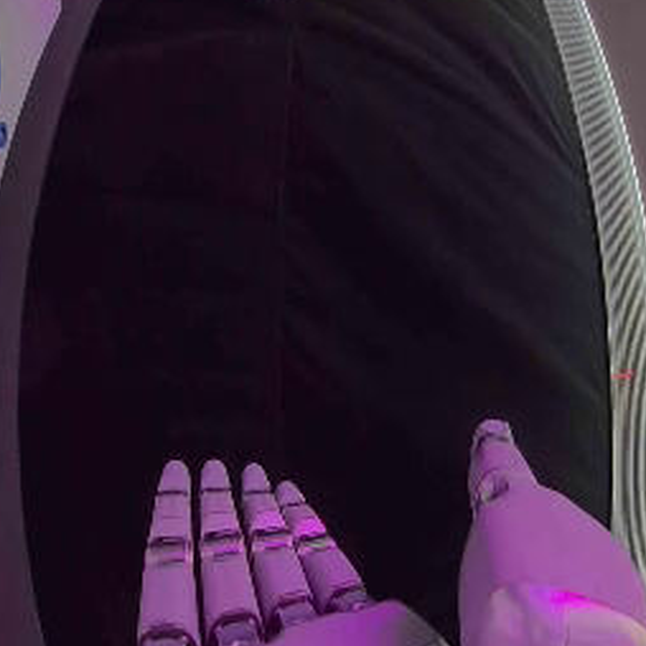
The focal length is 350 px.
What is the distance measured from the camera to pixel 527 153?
3.517 feet

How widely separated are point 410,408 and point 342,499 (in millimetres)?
221

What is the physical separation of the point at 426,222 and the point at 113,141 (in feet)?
2.297

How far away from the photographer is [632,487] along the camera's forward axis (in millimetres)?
900

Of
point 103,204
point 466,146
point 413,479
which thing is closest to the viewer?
point 103,204

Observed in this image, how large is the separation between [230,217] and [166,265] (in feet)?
0.455

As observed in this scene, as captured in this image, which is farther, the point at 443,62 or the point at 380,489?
the point at 443,62

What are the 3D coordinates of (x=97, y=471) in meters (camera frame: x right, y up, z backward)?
(-0.385, -0.178, -0.495)

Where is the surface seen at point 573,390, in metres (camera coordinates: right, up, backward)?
(0.848, -0.154, -0.962)

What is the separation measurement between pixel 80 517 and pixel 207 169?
1.797 feet

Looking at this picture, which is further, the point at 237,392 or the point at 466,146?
the point at 466,146

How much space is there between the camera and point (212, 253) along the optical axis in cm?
62.9

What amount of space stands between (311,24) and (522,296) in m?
0.848

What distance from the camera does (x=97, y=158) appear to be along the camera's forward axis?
1.897 feet

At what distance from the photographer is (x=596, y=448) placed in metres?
0.976

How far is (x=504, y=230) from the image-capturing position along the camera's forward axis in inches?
37.05

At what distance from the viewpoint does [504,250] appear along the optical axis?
923 millimetres

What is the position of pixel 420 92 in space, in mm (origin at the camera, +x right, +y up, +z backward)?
(258, 541, -907)

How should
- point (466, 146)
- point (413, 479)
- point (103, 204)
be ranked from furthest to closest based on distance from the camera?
point (466, 146) > point (413, 479) > point (103, 204)

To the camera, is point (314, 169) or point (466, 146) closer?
point (314, 169)

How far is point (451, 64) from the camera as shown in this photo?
0.993 metres

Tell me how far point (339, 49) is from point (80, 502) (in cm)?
97.2

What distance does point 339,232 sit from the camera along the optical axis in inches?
28.79
